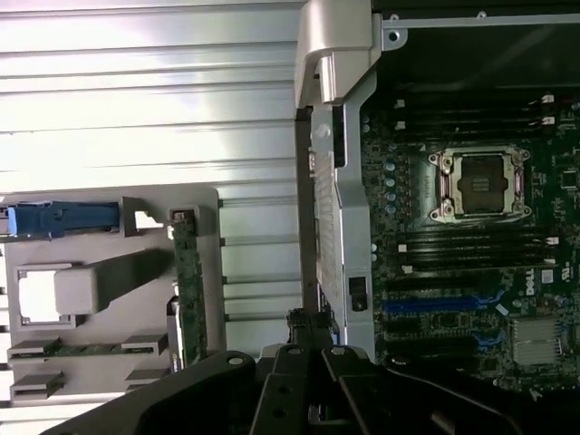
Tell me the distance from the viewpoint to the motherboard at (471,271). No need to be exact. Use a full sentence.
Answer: Seen from the camera, the motherboard at (471,271) lies at a depth of 35 centimeters.
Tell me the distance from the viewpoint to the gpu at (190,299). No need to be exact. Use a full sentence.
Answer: Seen from the camera, the gpu at (190,299) lies at a depth of 31 centimeters.
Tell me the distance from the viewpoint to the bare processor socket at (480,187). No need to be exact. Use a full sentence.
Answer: Seen from the camera, the bare processor socket at (480,187) lies at a depth of 35 centimeters.
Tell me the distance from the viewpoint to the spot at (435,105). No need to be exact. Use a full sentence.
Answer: Seen from the camera, the spot at (435,105) lies at a depth of 35 centimeters.
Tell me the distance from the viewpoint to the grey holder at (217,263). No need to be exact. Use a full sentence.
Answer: Seen from the camera, the grey holder at (217,263) lies at a depth of 37 centimeters.
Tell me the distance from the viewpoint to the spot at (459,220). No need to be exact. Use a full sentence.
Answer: Seen from the camera, the spot at (459,220) lies at a depth of 35 centimeters.
